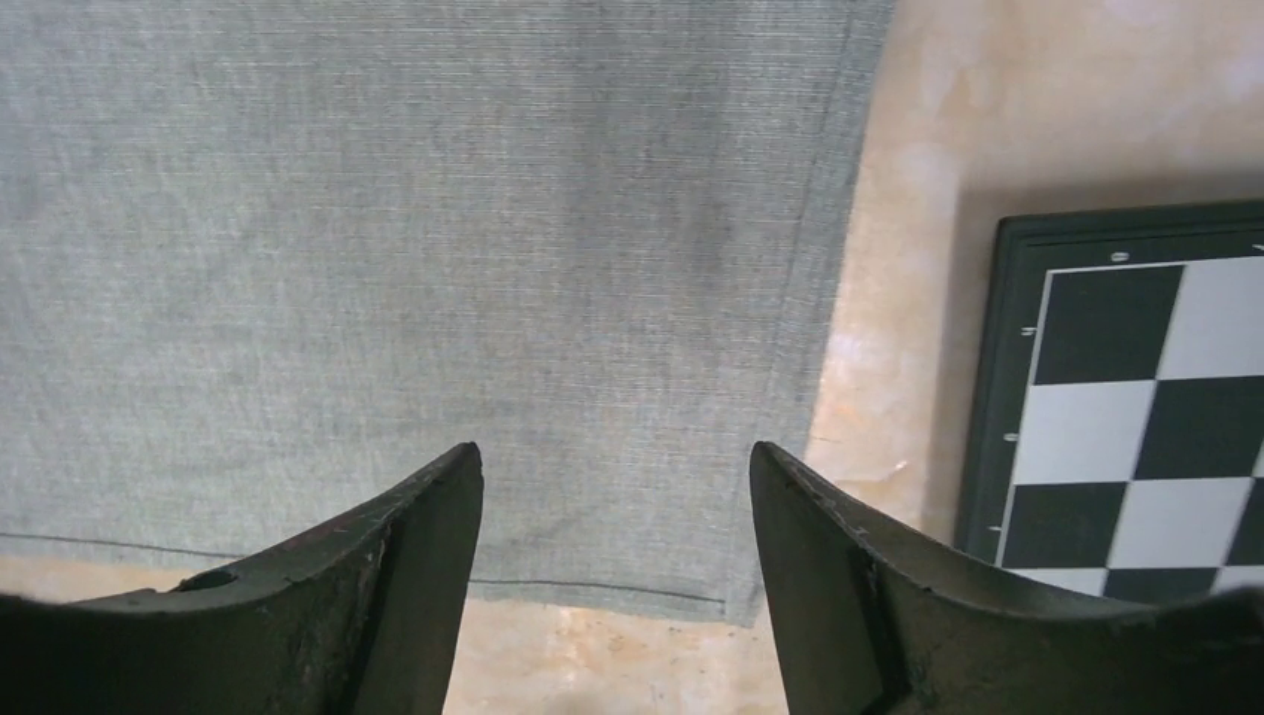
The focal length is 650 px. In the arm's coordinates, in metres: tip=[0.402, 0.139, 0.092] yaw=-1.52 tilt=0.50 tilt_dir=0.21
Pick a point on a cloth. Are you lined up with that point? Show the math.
Cloth: at (401, 227)
Going straight down, the gripper lands at: (638, 342)
Offset right in the image ≈ -0.076 m
Offset up in the image ≈ 0.038 m
Image right, in the arm's axes = (cos(yaw), sin(yaw)) = (cos(-1.52), sin(-1.52)) = (0.051, -0.999)
Image up, in the arm's axes = (-sin(yaw), cos(yaw)) = (0.999, 0.051)
Move = offset right * image right + offset up * image up = -0.076 * (0.051, -0.999) + 0.038 * (0.999, 0.051) = (0.034, 0.078) m
Target = tip + move = (0.402, 0.139) + (0.034, 0.078) = (0.436, 0.217) m
Length of the move = sqrt(0.034^2 + 0.078^2) = 0.085 m
Lined up (within 0.02 m)? 0.085 >= 0.02, so no
